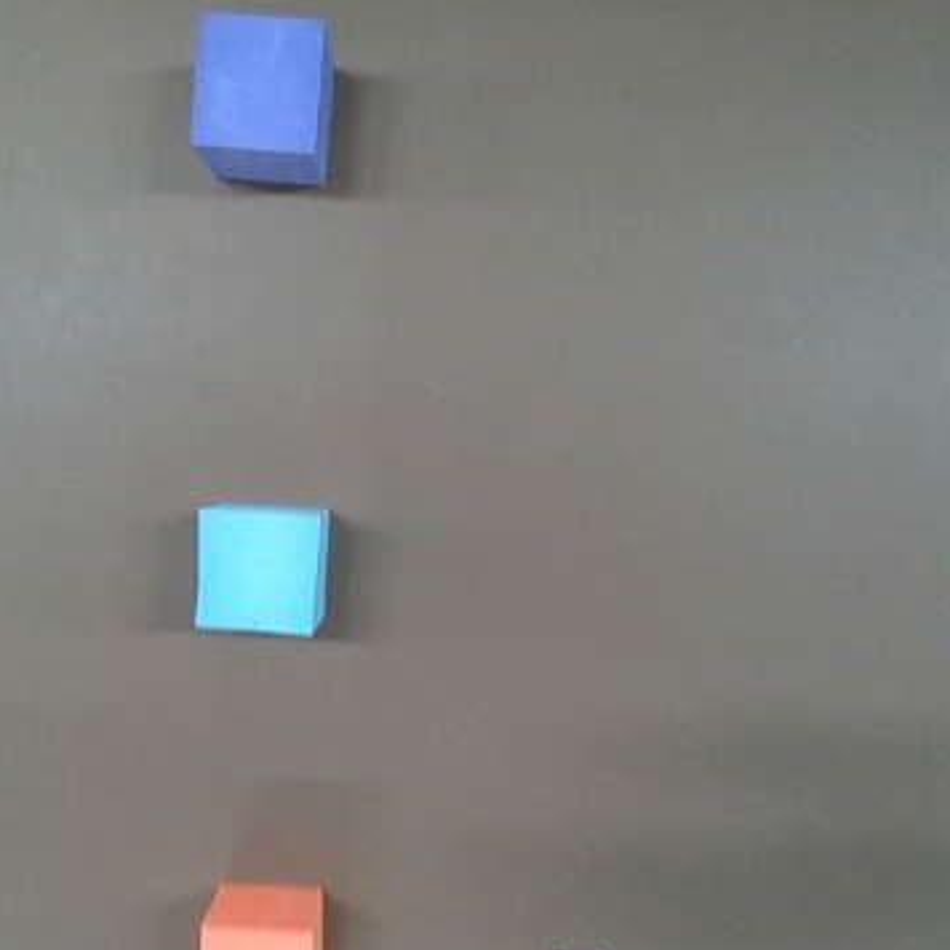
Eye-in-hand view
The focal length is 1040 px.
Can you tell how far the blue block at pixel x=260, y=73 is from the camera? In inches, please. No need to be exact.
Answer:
approx. 19 inches
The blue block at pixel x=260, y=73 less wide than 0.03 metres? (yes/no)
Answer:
no
